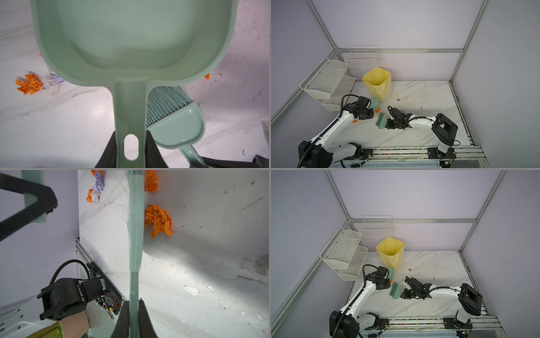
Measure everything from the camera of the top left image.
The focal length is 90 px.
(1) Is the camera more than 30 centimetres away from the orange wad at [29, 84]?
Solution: No.
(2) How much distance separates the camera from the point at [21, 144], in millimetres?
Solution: About 201 millimetres.
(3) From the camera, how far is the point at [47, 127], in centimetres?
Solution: About 20.1 centimetres.
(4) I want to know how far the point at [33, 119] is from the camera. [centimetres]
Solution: About 19.5 centimetres.
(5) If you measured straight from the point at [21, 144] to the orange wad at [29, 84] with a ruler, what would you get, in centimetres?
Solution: About 13.3 centimetres.
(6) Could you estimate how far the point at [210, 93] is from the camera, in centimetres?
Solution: About 23.7 centimetres.
